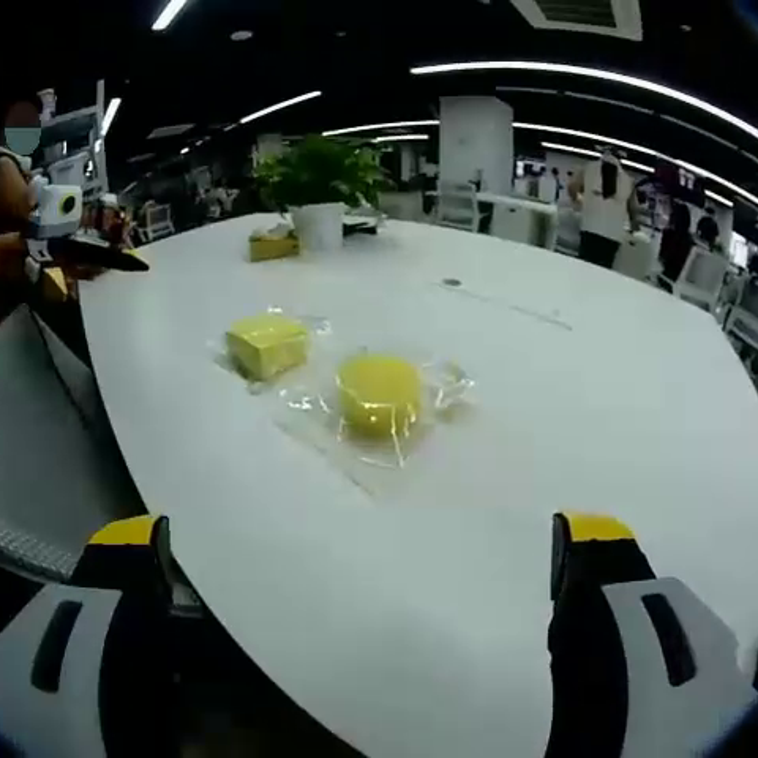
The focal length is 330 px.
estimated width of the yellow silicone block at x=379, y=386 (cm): 6.8
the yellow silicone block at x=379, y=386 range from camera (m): 0.283
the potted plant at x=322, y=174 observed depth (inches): 28.6
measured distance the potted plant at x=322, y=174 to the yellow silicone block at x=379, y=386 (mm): 683
